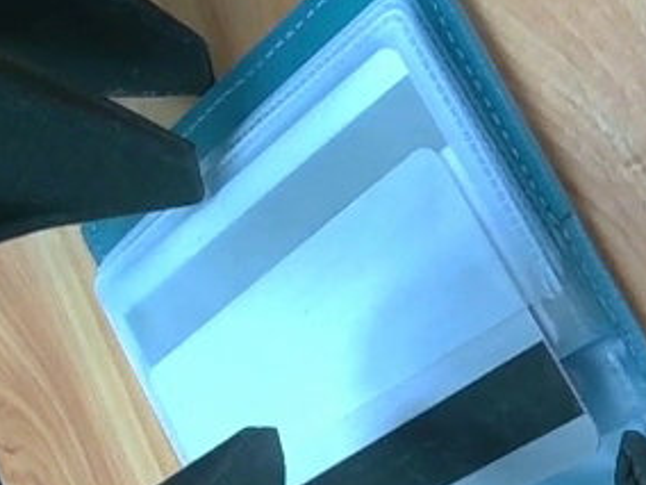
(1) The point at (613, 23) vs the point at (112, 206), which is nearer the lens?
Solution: point at (613, 23)
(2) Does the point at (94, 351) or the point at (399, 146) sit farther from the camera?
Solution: point at (94, 351)
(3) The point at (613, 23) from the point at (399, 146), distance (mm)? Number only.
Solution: 38
